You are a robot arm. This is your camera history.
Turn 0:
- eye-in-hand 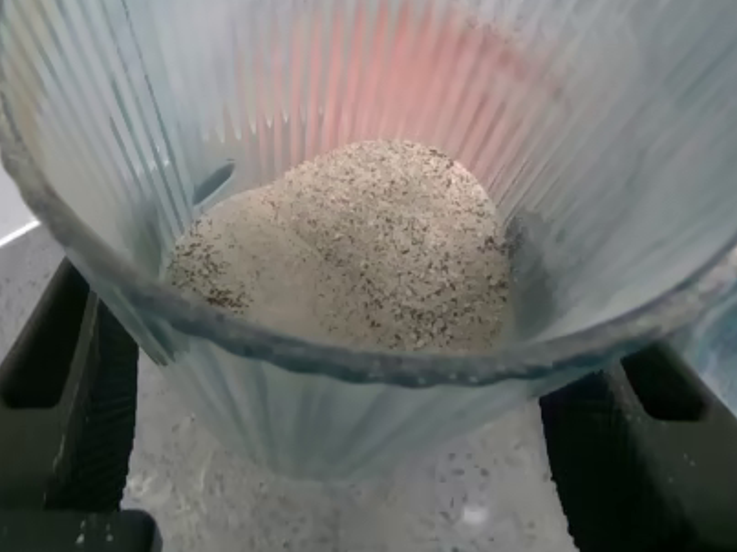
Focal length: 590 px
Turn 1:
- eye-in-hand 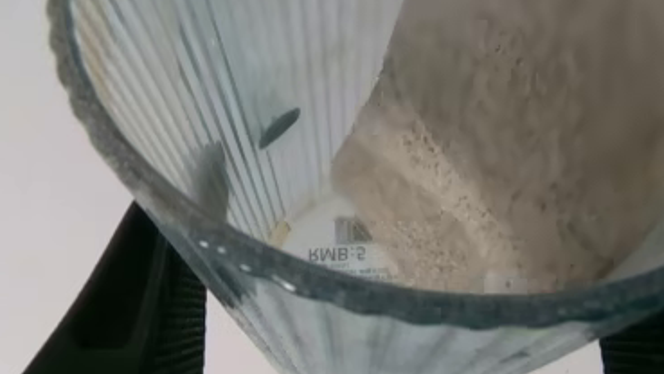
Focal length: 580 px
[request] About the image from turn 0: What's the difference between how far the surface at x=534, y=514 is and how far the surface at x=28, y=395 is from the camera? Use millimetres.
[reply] 190 mm
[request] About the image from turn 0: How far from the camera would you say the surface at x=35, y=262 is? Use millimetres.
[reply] 361 mm
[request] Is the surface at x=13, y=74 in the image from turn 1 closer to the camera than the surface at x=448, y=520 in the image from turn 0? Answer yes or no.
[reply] No
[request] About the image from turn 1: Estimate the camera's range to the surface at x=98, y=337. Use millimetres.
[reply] 80 mm
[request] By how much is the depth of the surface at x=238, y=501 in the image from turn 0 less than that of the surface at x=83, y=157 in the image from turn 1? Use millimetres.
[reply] 188 mm
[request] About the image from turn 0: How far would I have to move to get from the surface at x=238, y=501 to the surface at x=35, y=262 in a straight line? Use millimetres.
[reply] 210 mm
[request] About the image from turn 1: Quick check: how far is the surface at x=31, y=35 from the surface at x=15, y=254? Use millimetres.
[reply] 179 mm
